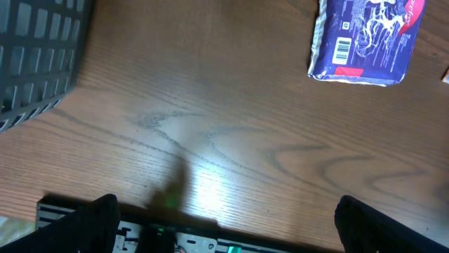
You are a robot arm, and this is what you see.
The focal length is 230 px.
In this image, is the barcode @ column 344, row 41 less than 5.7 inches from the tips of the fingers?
no
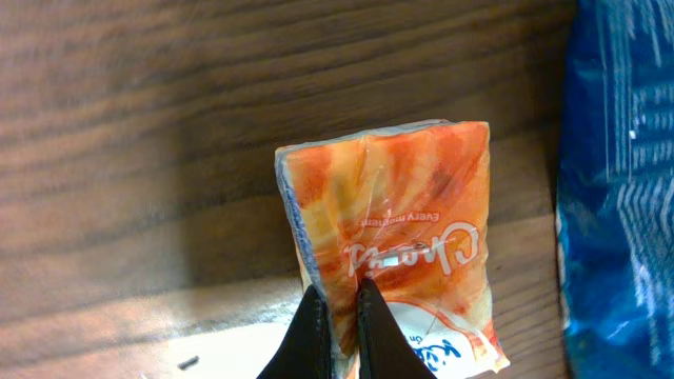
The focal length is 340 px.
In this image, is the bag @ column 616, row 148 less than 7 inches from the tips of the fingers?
yes
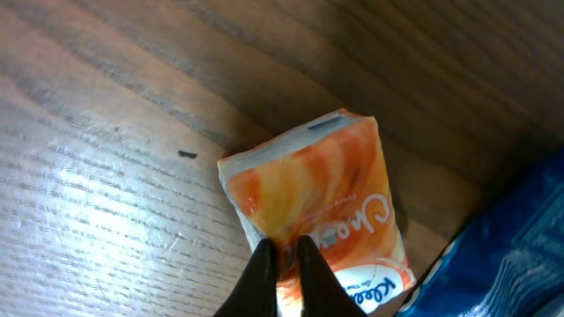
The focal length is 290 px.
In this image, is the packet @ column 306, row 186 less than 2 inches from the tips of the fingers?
yes
